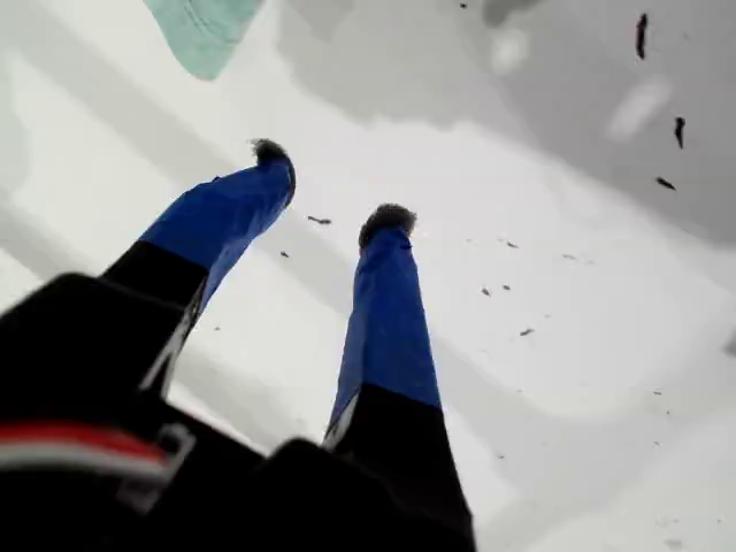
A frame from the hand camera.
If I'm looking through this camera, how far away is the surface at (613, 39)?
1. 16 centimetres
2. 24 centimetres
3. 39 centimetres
1.
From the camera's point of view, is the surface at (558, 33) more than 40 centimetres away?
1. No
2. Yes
1.
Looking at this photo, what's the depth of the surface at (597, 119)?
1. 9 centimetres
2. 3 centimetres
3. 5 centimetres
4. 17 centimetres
4.
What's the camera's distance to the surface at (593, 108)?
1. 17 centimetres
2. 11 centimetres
1.
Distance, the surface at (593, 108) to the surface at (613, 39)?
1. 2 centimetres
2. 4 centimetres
1.
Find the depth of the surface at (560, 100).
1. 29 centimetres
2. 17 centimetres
2.
